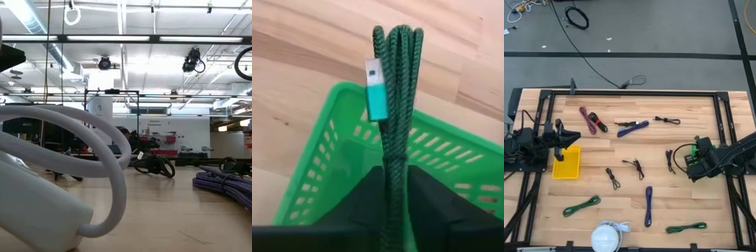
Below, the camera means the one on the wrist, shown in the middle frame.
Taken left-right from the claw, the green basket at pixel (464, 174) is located 4.8 centimeters to the right.
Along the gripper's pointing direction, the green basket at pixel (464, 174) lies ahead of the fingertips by 4.1 centimeters.
